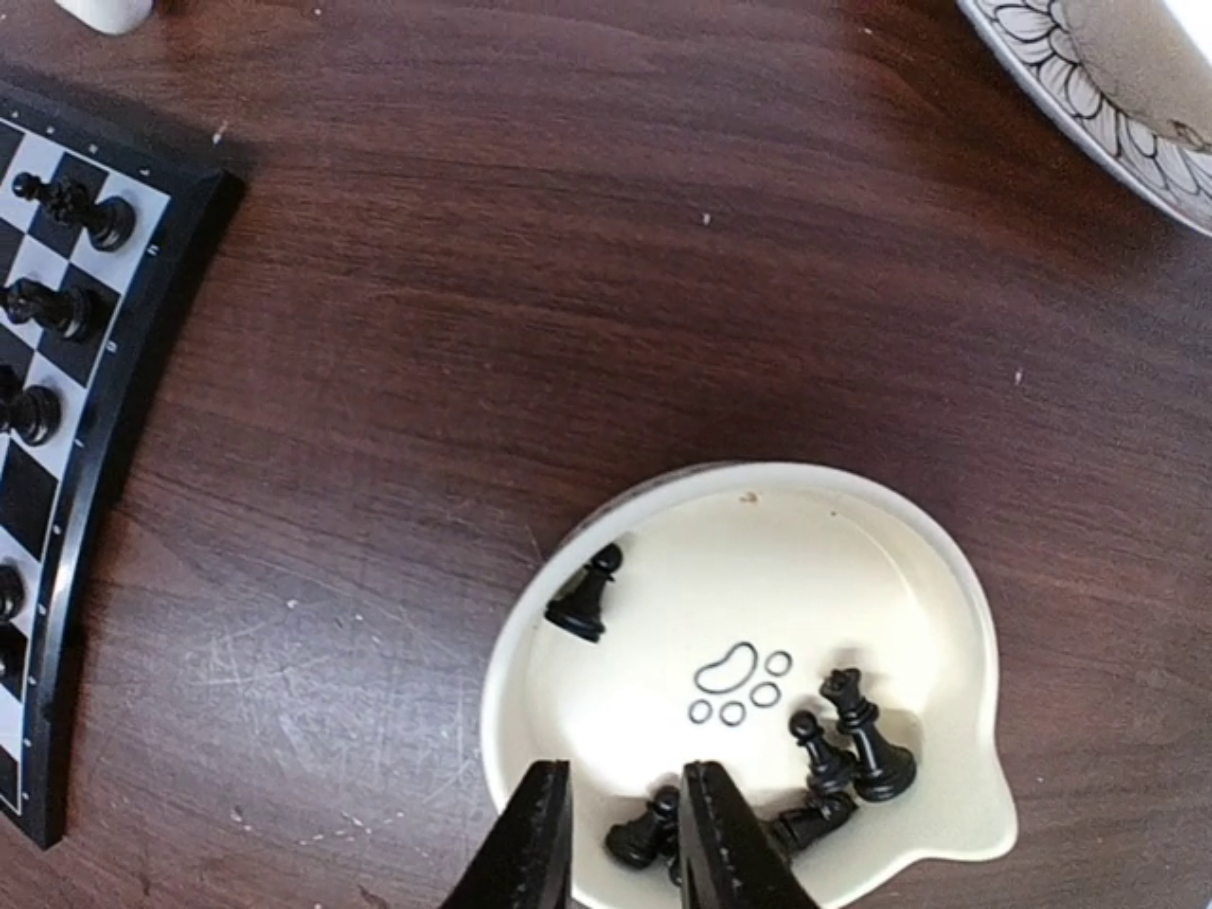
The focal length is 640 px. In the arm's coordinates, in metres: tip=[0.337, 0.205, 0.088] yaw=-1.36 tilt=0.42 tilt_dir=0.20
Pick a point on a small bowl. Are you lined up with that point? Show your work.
Small bowl: at (767, 576)
Spot straight below the gripper: (623, 661)
Gap right in the picture ≈ 0.037 m
Gap up in the picture ≈ 0.022 m
Picture right, in the arm's axes = (cos(yaw), sin(yaw)) = (cos(-1.36), sin(-1.36)) = (0.209, -0.978)
Picture up, in the arm's axes = (-sin(yaw), cos(yaw)) = (0.978, 0.209)
Move = gap right × picture right + gap up × picture up = 0.037 × (0.209, -0.978) + 0.022 × (0.978, 0.209) = (0.029, -0.032) m
Target = tip + move = (0.337, 0.205) + (0.029, -0.032) = (0.366, 0.173) m
Distance to move = √(0.029² + (-0.032)²) = 0.043 m
Lined up (within 0.02 m)? 0.043 ≥ 0.02, so no
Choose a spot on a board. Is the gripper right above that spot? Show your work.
Board: at (61, 481)
Spot straight below the gripper: (623, 661)
Gap right in the picture ≈ -0.177 m
Gap up in the picture ≈ 0.049 m
Picture right, in the arm's axes = (cos(yaw), sin(yaw)) = (cos(-1.36), sin(-1.36)) = (0.209, -0.978)
Picture up, in the arm's axes = (-sin(yaw), cos(yaw)) = (0.978, 0.209)
Move = gap right × picture right + gap up × picture up = -0.177 × (0.209, -0.978) + 0.049 × (0.978, 0.209) = (0.011, 0.183) m
Target = tip + move = (0.337, 0.205) + (0.011, 0.183) = (0.348, 0.388) m
Distance to move = √(0.011² + 0.183²) = 0.183 m
Lined up (within 0.02 m)? 0.183 ≥ 0.02, so no
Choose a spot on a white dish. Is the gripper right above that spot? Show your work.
White dish: at (1025, 33)
Spot straight below the gripper: (623, 661)
Gap right in the picture ≈ 0.143 m
Gap up in the picture ≈ 0.195 m
Picture right, in the arm's axes = (cos(yaw), sin(yaw)) = (cos(-1.36), sin(-1.36)) = (0.209, -0.978)
Picture up, in the arm's axes = (-sin(yaw), cos(yaw)) = (0.978, 0.209)
Move = gap right × picture right + gap up × picture up = 0.143 × (0.209, -0.978) + 0.195 × (0.978, 0.209) = (0.221, -0.099) m
Target = tip + move = (0.337, 0.205) + (0.221, -0.099) = (0.558, 0.106) m
Distance to move = √(0.221² + (-0.099)²) = 0.242 m
Lined up (within 0.02 m)? 0.242 ≥ 0.02, so no
